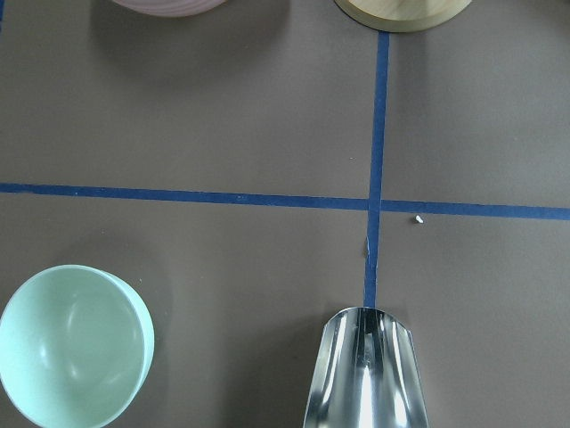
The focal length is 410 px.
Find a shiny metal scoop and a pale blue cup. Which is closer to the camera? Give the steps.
Shiny metal scoop: pixel (365, 387), depth ≈ 33.0 cm
Pale blue cup: pixel (77, 333), depth ≈ 38.4 cm
Depths: 33.0 < 38.4
Closer: shiny metal scoop
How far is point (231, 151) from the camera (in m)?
0.387
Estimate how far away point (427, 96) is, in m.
0.365
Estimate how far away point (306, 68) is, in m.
0.382
